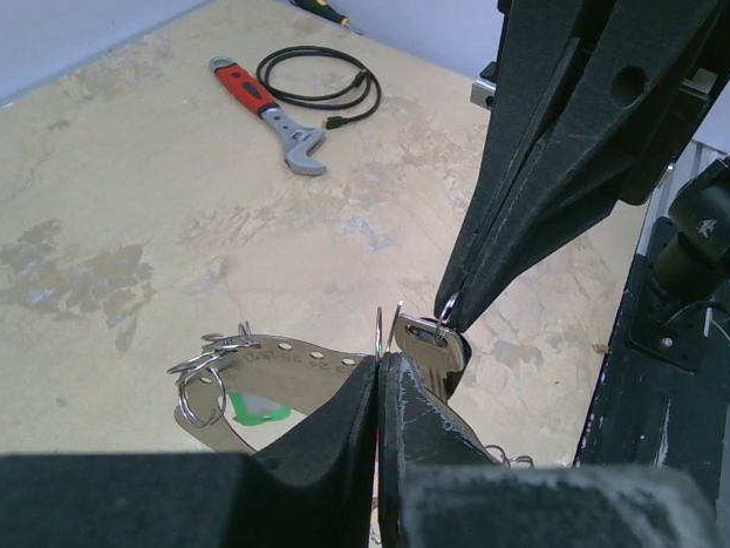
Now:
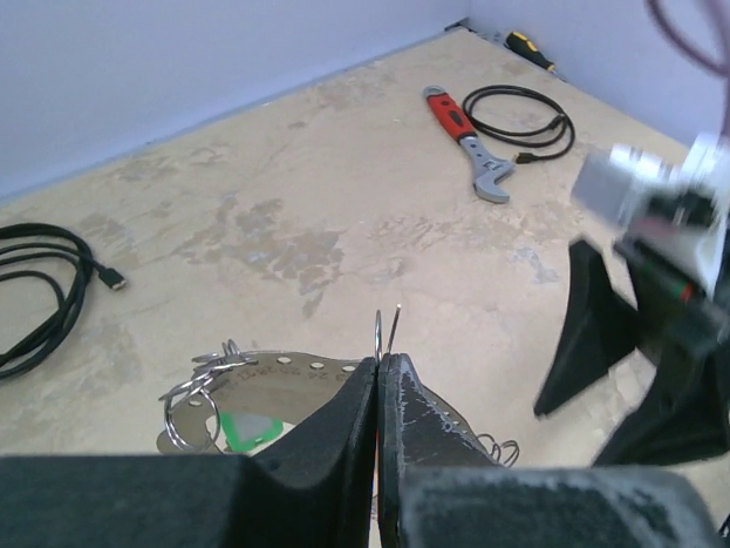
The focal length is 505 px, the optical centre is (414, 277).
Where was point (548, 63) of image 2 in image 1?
[341, 17]
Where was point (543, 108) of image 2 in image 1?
[343, 66]
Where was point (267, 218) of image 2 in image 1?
[44, 246]
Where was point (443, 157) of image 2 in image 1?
[246, 136]
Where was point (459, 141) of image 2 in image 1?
[261, 115]
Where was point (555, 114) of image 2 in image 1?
[357, 70]
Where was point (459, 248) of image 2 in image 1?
[284, 232]
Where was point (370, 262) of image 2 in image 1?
[186, 270]
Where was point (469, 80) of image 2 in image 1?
[258, 45]
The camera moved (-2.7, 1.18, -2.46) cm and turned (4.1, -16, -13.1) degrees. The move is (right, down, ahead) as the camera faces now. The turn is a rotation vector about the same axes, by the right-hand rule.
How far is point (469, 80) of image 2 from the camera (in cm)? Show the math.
Same point in image 1: (258, 45)
Lens distortion: small
With the camera's turn undone = (258, 45) rotated by (-4.1, 16, 13.1) degrees = (453, 82)
Parallax in x = 453 - 469 = -16 px
Pixels from centre = 453 - 414 = 39 px
Depth = (focal length · move right - pixels from centre · move ahead) / parallax = (505 · (-2.7) - 39 · (-2.46)) / (-16) = (-1363.5 - (-95.94)) / (-16) = -1267.56 / (-16) = 79.2 cm
